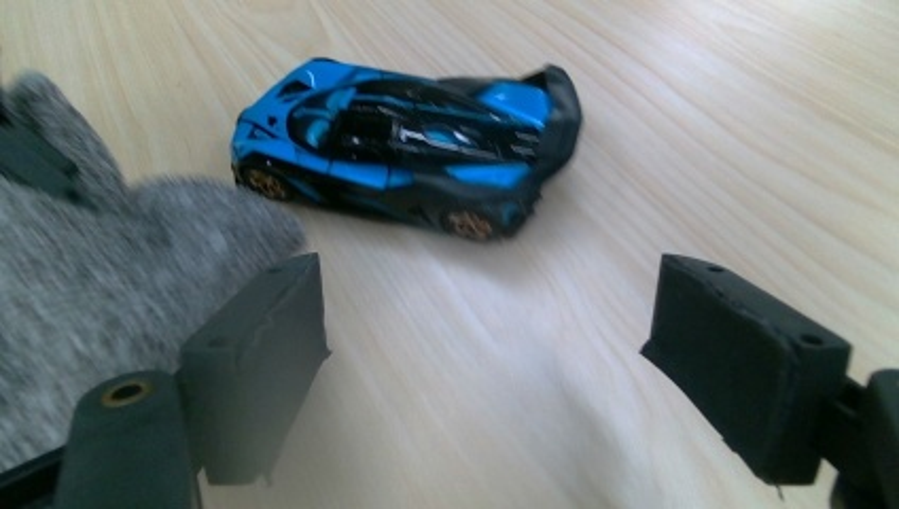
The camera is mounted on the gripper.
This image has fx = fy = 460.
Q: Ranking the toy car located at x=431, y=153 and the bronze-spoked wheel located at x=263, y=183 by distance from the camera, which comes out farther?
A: The bronze-spoked wheel is further away.
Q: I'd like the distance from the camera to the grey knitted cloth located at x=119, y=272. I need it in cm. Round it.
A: I'd say 12 cm.
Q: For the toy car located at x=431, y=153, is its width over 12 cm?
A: no
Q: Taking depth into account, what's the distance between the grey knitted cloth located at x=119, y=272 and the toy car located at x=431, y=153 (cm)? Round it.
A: The distance is about 10 cm.
